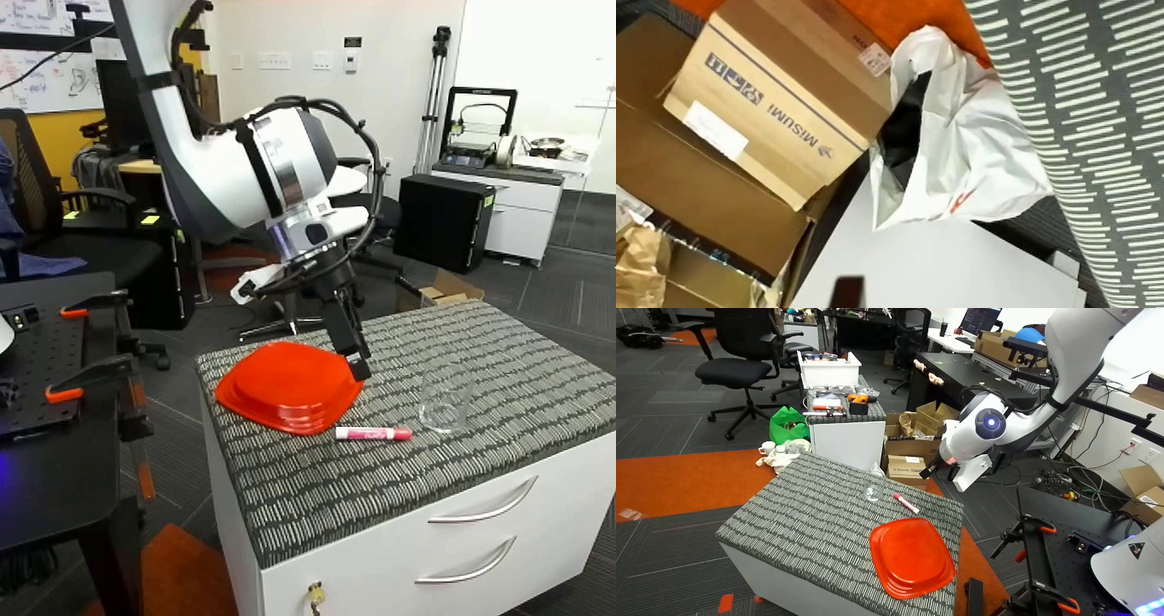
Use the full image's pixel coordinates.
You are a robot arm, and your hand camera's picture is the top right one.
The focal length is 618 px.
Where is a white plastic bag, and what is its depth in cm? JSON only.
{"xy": [963, 143], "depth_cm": 95.4}
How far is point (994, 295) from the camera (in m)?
1.15
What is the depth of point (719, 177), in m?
1.06
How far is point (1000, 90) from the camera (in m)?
1.00
